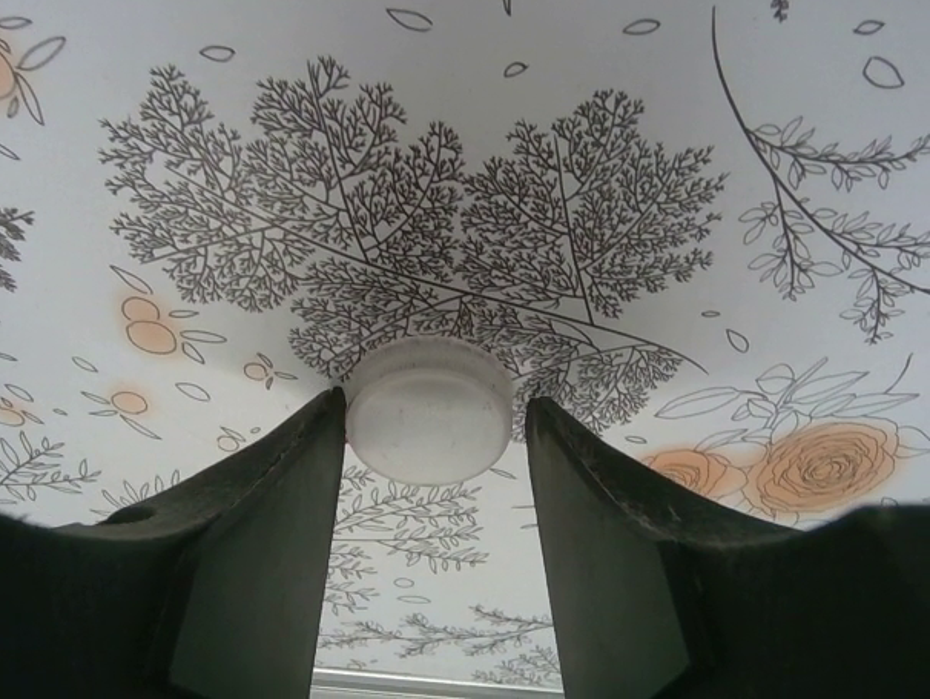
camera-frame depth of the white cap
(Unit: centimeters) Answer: 13.6 cm
